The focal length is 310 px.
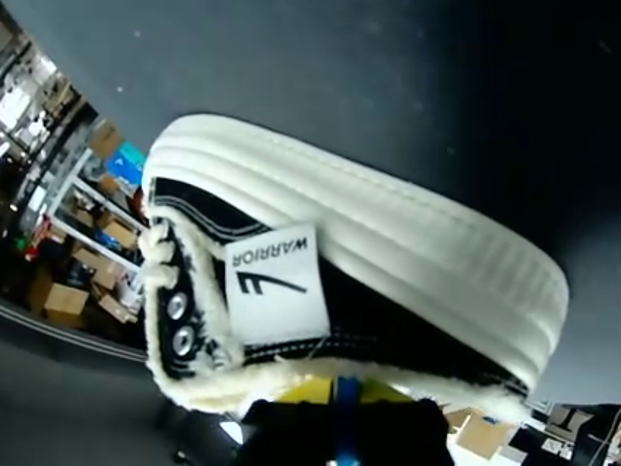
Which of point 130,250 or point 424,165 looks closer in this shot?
point 424,165

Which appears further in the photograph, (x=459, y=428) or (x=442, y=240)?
(x=459, y=428)

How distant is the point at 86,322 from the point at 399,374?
13.864ft

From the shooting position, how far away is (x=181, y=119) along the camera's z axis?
0.475 ft

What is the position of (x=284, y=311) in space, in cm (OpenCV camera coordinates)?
(-0.8, 2.5, 9.4)

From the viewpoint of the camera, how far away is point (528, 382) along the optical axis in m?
0.07

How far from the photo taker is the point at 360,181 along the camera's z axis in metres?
0.10

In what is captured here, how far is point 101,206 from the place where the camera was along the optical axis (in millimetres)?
2365

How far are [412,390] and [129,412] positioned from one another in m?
4.70

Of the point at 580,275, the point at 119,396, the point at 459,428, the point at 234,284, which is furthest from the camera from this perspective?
the point at 119,396

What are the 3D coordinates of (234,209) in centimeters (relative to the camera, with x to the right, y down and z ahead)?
(-2.9, -0.9, 11.6)

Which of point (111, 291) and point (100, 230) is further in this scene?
point (111, 291)

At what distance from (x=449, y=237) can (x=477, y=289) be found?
0.02 m

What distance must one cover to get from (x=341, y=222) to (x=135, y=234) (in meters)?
3.10

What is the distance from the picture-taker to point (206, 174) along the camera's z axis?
12.5 cm

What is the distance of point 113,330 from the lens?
340.8cm

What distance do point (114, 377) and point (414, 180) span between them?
455.2 centimetres

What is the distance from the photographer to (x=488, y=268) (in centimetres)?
7.6

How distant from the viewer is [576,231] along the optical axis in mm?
55

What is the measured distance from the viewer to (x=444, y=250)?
0.267 ft

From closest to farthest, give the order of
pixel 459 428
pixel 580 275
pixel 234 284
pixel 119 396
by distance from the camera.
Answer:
pixel 580 275
pixel 234 284
pixel 459 428
pixel 119 396

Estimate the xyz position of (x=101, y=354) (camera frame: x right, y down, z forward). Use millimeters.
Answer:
(-2773, 1493, 3082)

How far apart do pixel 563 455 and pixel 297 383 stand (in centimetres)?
341.1
